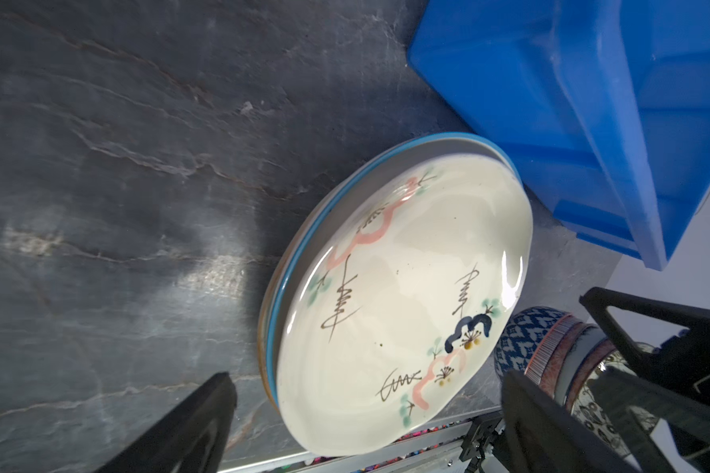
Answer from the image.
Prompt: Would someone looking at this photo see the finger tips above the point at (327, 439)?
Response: Yes.

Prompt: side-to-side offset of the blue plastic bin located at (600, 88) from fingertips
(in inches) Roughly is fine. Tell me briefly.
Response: For the blue plastic bin: 3 inches right.

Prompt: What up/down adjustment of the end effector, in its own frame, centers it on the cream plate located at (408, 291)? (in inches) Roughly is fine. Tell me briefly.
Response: Move 1 inch down.

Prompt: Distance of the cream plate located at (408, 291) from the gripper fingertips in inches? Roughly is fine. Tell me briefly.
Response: About 4 inches from the cream plate.

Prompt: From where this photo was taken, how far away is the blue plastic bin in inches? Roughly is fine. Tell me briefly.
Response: 4 inches.

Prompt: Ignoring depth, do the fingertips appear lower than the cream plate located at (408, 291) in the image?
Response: Yes.

